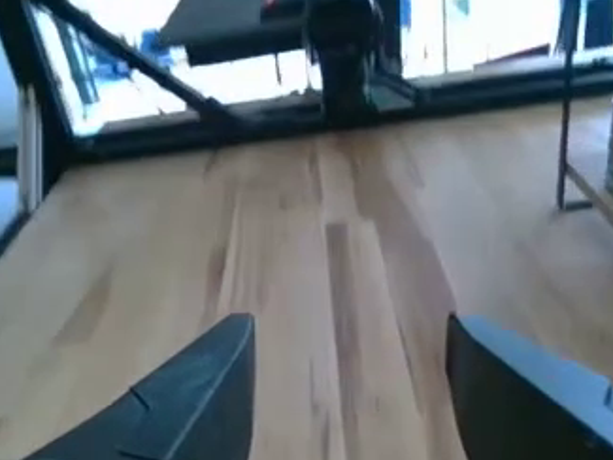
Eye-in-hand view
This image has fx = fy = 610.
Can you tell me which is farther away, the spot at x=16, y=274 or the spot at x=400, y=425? the spot at x=16, y=274
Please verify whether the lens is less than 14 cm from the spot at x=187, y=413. yep
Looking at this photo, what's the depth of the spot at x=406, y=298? roughly 45.2 cm
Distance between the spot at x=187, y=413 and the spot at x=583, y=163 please roughly 49.9 cm
